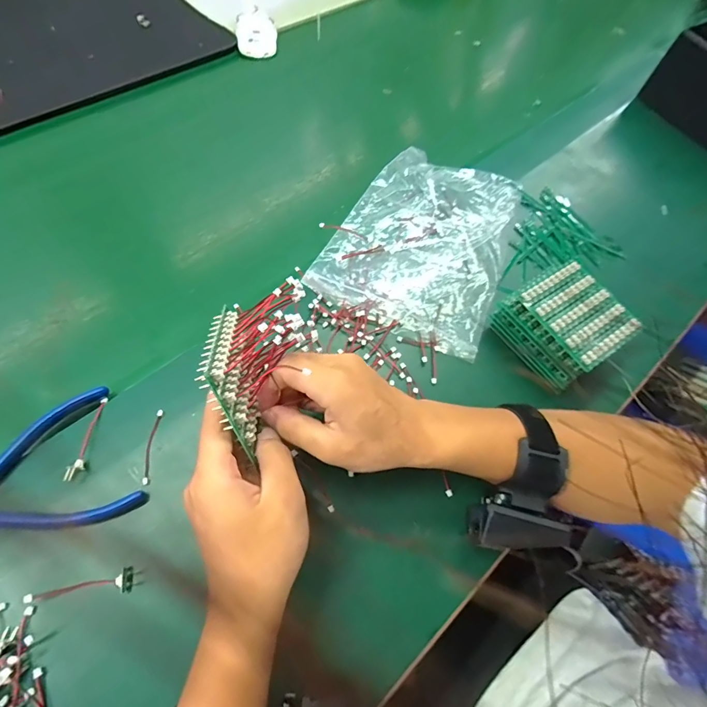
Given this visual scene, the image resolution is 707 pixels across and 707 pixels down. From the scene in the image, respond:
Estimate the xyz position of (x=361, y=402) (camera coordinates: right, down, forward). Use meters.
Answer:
(0.005, 0.031, 0.258)

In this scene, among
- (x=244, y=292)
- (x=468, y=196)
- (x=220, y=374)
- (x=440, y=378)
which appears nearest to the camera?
(x=220, y=374)

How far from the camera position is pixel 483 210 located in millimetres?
472

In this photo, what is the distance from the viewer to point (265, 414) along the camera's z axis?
0.931 feet

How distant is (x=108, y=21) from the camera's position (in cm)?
60.7

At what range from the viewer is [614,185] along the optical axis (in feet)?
1.734

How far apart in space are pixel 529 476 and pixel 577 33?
47.78 inches

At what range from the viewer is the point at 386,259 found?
423 millimetres

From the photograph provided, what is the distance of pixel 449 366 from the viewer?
37.7 centimetres

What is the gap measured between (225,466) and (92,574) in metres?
0.143

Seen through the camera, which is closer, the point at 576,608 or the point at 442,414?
the point at 442,414

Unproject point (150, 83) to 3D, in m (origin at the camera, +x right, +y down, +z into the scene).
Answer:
(-0.285, -0.379, 0.576)

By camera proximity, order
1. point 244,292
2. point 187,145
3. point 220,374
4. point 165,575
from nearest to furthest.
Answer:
point 220,374, point 165,575, point 244,292, point 187,145

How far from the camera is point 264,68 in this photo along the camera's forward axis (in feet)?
1.995

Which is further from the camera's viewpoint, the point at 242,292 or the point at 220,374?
the point at 242,292

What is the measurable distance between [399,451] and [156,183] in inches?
22.10

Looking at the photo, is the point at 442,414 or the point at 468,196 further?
the point at 468,196

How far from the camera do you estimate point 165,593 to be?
0.939ft

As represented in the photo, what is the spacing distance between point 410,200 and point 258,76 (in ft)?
1.144

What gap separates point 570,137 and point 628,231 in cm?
16.7

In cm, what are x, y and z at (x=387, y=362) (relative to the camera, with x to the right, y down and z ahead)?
(3.1, 0.8, 37.4)

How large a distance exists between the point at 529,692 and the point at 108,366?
49.0 centimetres

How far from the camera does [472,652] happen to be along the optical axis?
1.408ft
